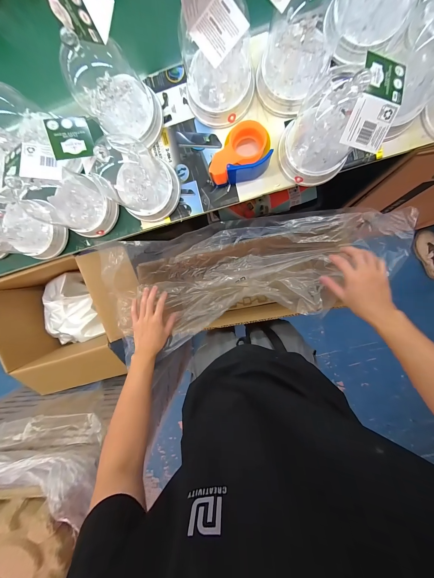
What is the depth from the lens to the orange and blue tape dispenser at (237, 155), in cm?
48.4
